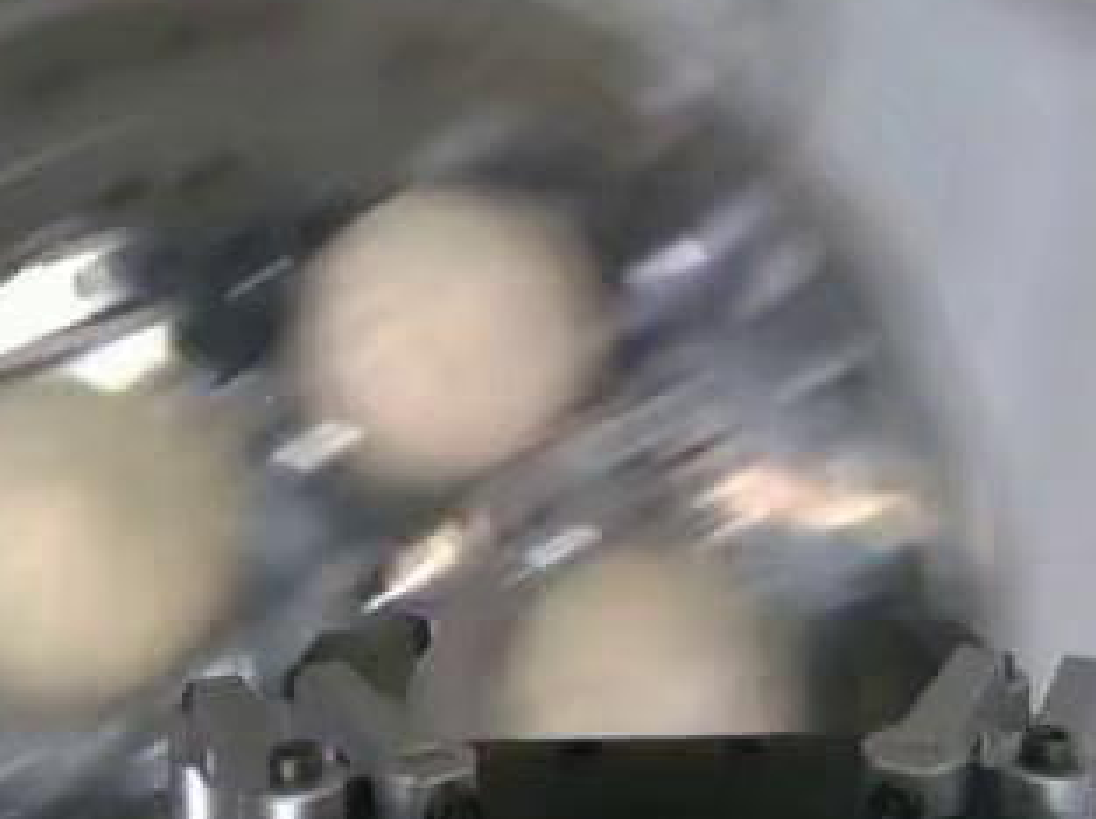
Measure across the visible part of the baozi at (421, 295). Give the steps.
Physical size ≈ 7.0 cm
Endpoints: (354, 224), (544, 426)
Size in pixels = √((544 - 354)² + (426 - 224)²) = 277 px
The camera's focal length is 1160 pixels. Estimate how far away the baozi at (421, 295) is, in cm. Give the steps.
Distance = focal length × physical size / size in pixels = 1160 × 7.0 / 277 = 29.3 cm
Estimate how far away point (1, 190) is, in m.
0.283
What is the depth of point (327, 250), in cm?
29.6
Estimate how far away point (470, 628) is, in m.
0.302
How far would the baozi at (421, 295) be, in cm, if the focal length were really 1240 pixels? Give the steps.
Distance = focal length × physical size / size in pixels = 1240 × 7.0 / 277 = 31.3 cm
